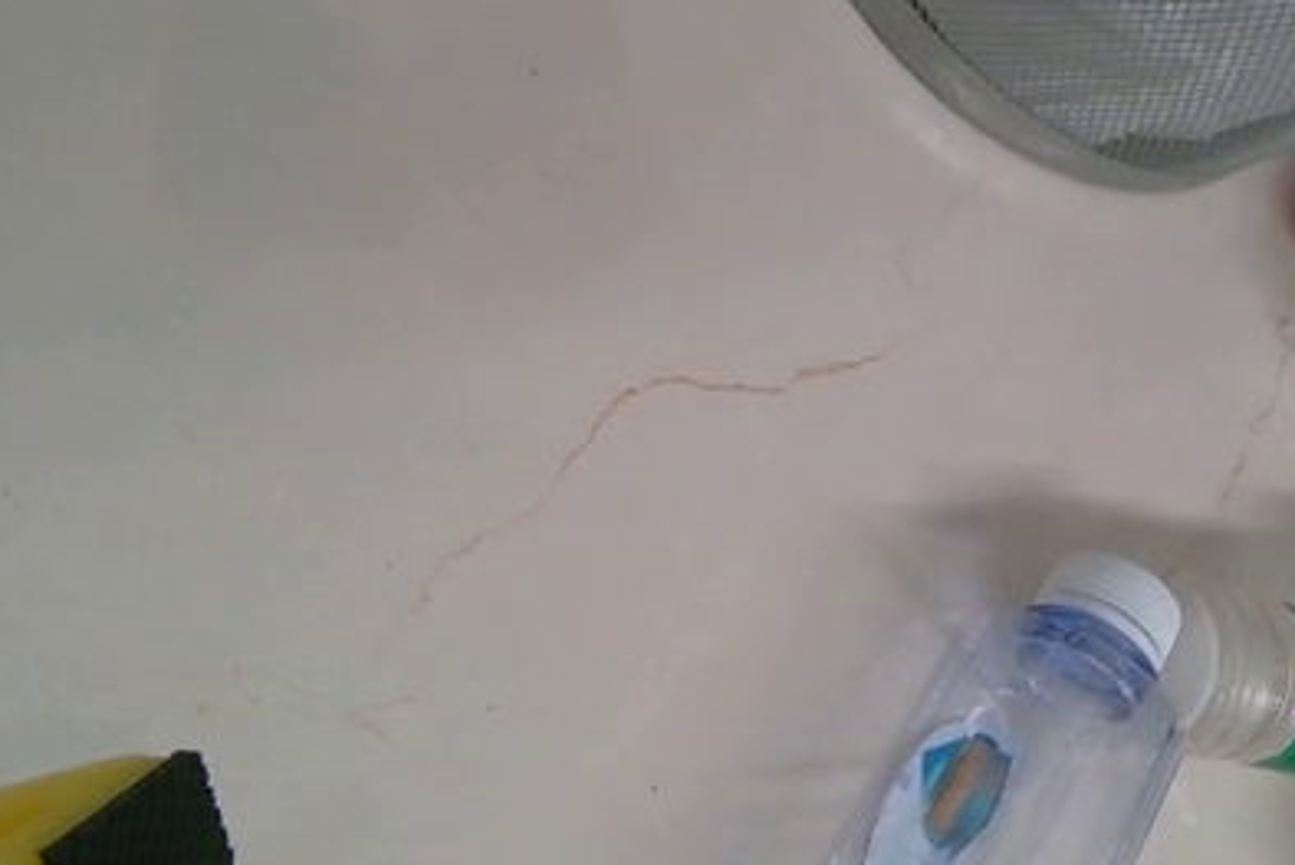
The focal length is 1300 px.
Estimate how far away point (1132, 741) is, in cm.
32.9
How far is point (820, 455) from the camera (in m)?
0.31
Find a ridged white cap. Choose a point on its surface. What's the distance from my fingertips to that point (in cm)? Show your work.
Where the fingertips would meet: pixel (851, 818), depth ≈ 9.4 cm
Ridged white cap: pixel (1109, 587), depth ≈ 28.9 cm
Ahead = object depth - fingertip depth = 28.9 - 9.4 = 19.5 cm
Right of the fingertips ≈ 6.1 cm
Down from the fingertips ≈ 2.1 cm
Straight-line distance = sqrt(ahead^2 + right^2 + down^2) = sqrt(19.5^2 + 6.1^2 + 2.1^2) = 20.5 cm
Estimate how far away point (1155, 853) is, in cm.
32.3
